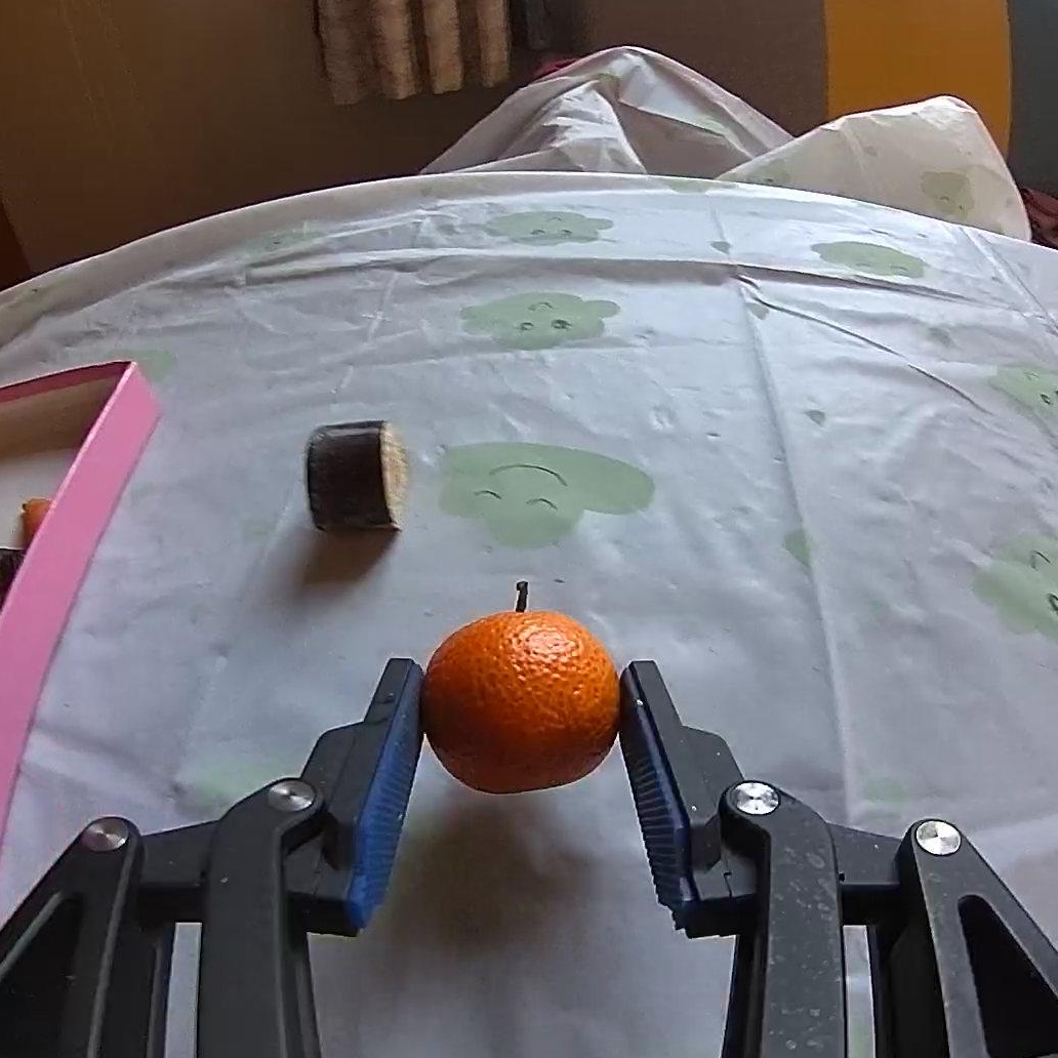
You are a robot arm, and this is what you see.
<question>If the photo is rotated 90 degrees clockwise, which ends up farther left: the dark cut chunk or the small orange at x=521, y=701?</question>
<answer>The small orange</answer>
<question>Would `dist(the small orange at x=521, y=701) < dist(the dark cut chunk)` evaluate to true, with dist measured from the camera?</question>
<answer>Yes</answer>
<question>Does `assert z(the small orange at x=521, y=701) >= z(the dark cut chunk)` pass, with z the distance along the camera's optical axis?</question>
<answer>No</answer>
<question>To find the dark cut chunk in the image after spotting the small orange at x=521, y=701, should I look left or right?</question>
<answer>Left</answer>
<question>Suppose the dark cut chunk and the small orange at x=521, y=701 trade spots. Would the dark cut chunk then be the one farther right in the image?</question>
<answer>Yes</answer>
